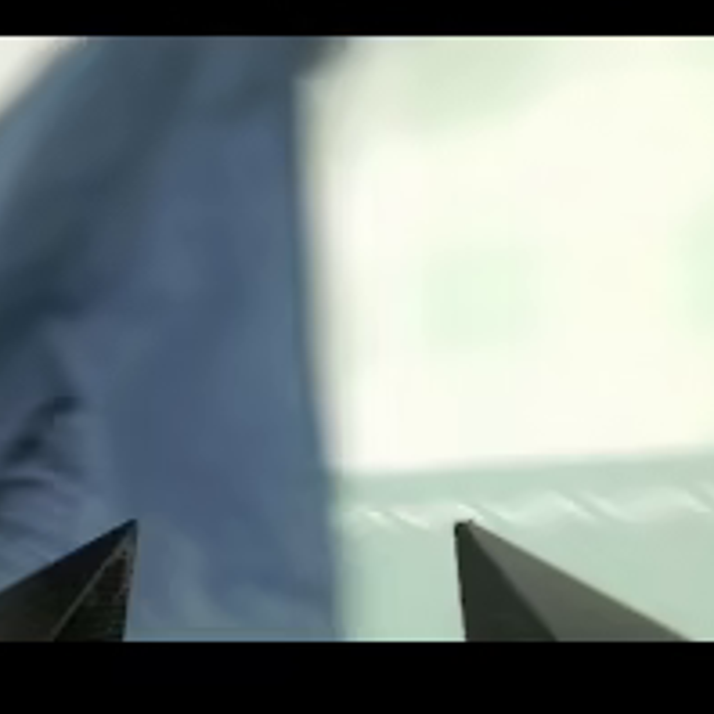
What depth does the camera see the spot at pixel (347, 304) at, in inches? -> The spot at pixel (347, 304) sits about 12.0 inches away.
checking depth order, the spot at pixel (575, 319) or the spot at pixel (120, 189) nearer the camera? -> The spot at pixel (575, 319), I think.
Camera-to-spot at pixel (254, 373) range, in inches? -> It's 12.8 inches away.
5 inches: is the spot at pixel (445, 456) farther than that from the camera? -> Yes.
Okay, the spot at pixel (604, 66) versus the spot at pixel (81, 257): which one's closer to the camera? -> The nearer one is the spot at pixel (604, 66).
